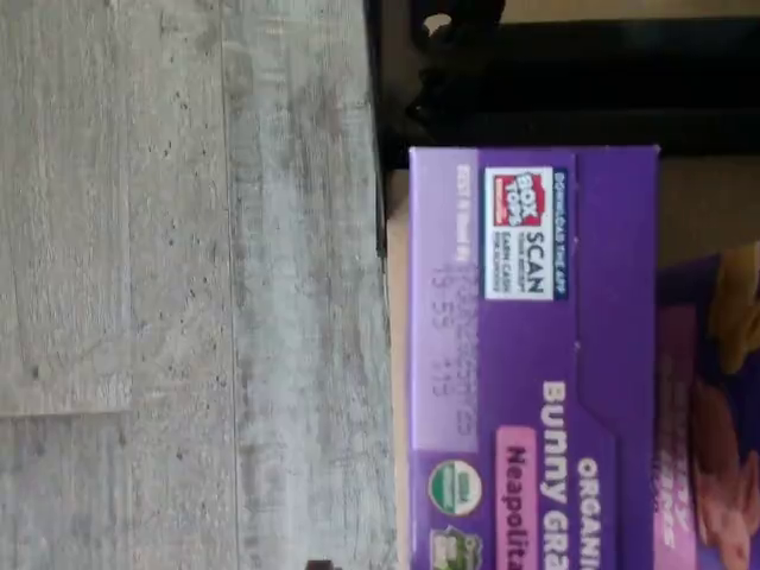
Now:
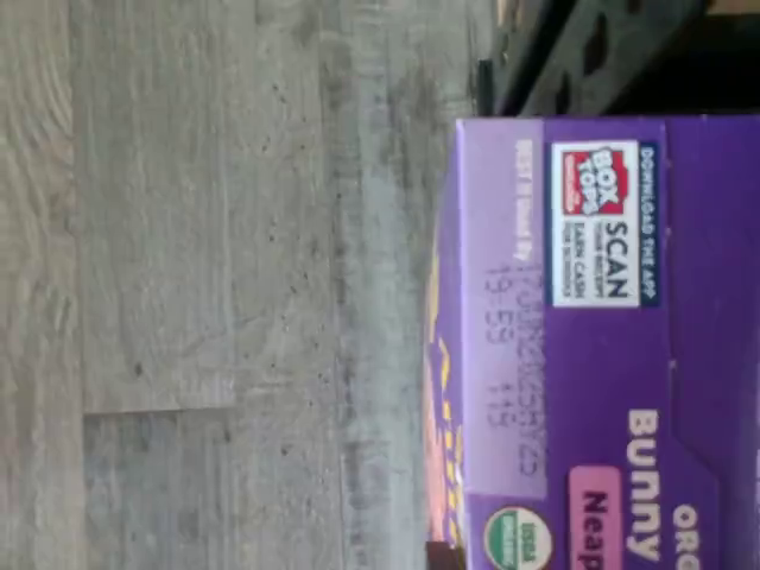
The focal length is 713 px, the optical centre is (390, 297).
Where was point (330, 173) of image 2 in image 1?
[231, 178]
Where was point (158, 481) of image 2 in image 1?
[52, 485]
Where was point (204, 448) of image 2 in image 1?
[99, 451]
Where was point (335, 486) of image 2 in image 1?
[231, 489]
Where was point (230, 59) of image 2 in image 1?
[134, 68]
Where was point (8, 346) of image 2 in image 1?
out of view
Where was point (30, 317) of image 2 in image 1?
out of view
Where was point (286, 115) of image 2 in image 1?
[188, 122]
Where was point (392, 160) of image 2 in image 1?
[293, 165]
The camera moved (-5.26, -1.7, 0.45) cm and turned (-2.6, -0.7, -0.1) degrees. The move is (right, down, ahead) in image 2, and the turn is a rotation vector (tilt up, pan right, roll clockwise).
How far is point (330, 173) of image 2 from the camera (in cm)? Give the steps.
Same point in image 1: (231, 178)
Lens distortion: small
With the camera's turn undone = (231, 178) rotated by (2.6, 0.7, 0.1) degrees = (239, 145)
Parallax in x = 239 - 330 = -91 px
Pixels from centre = 239 - 390 = -151 px
Depth = (focal length * move right - pixels from centre * move ahead) / parallax = (713 * (-5.26) - (-151) * 0.45) / (-91) = (-3750.38 - (-67.95)) / (-91) = -3682.43 / (-91) = 40.5 cm
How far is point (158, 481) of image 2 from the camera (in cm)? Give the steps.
Same point in image 1: (52, 485)
Lens distortion: small
With the camera's turn undone = (52, 485) rotated by (2.6, 0.7, 0.1) degrees = (66, 449)
Parallax in x = 66 - 158 = -92 px
Pixels from centre = 66 - 390 = -324 px
Depth = (focal length * move right - pixels from centre * move ahead) / parallax = (713 * (-5.26) - (-324) * 0.45) / (-92) = (-3750.38 - (-145.8)) / (-92) = -3604.58 / (-92) = 39.2 cm
